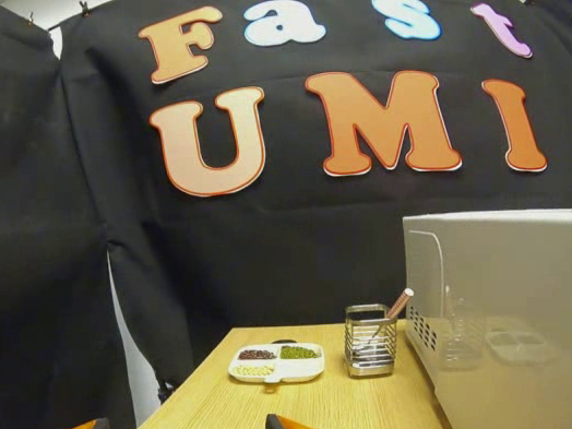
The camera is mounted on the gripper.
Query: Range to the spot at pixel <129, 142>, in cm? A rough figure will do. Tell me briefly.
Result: Depth: 93 centimetres.
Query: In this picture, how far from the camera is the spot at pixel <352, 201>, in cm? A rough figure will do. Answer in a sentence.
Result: It's about 88 centimetres away.
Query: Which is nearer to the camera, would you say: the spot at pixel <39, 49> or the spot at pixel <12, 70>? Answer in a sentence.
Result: That would be the spot at pixel <12, 70>.
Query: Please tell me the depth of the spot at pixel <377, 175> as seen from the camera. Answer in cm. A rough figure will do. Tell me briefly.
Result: 87 centimetres from the camera.
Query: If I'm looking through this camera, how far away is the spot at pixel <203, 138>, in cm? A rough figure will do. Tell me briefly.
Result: Looks like 89 centimetres.
